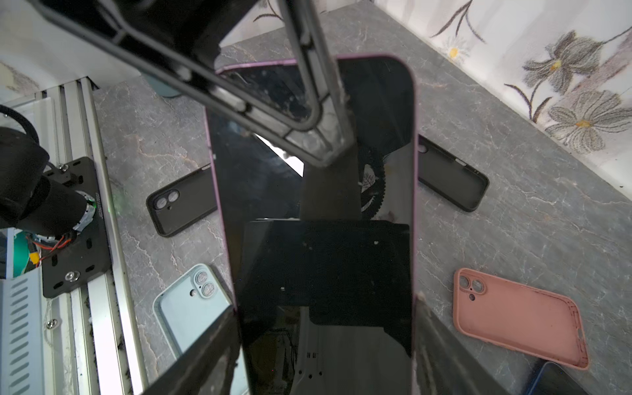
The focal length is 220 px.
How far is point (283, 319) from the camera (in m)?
0.092
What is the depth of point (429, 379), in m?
0.083
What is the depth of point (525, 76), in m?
0.446
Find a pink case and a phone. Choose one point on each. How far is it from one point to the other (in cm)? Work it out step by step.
Pink case: pixel (519, 318), depth ~ 28.1 cm
Phone: pixel (325, 255), depth ~ 8.6 cm
Offset in the image plane ~ 27.7 cm
Depth offset = 28.1 - 8.6 = 19.5 cm
Straight-line distance = sqrt(offset in the image plane**2 + depth offset**2) = sqrt(27.7**2 + 19.5**2) = 33.9 cm
